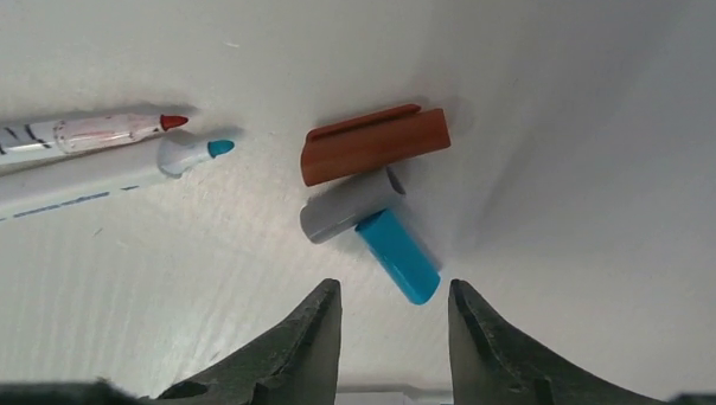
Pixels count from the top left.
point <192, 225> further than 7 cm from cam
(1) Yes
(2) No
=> (1) Yes
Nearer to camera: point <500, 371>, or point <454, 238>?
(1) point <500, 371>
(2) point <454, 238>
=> (1) point <500, 371>
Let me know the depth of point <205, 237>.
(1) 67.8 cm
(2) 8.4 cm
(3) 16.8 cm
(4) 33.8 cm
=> (3) 16.8 cm
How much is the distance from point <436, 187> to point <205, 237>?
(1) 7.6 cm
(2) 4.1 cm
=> (1) 7.6 cm
